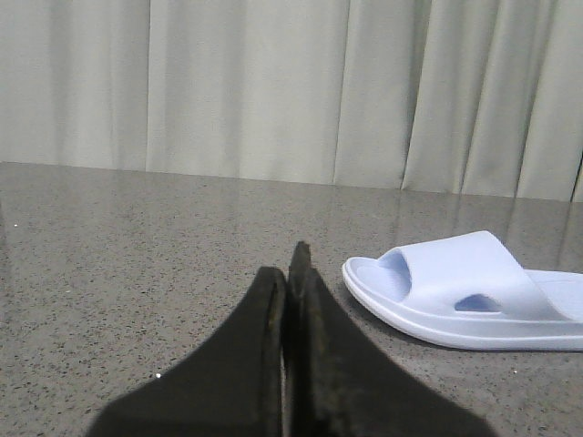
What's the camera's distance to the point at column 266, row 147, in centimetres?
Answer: 74.5
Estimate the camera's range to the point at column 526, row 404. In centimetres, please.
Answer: 26.3
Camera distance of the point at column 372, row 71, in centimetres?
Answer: 70.2
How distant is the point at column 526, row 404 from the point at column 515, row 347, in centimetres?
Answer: 5.6
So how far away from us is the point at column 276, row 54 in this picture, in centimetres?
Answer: 69.6
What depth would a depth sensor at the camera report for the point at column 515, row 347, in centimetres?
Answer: 31.3
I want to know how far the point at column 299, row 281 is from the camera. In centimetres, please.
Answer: 11.8
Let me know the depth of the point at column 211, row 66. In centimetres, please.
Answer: 70.2
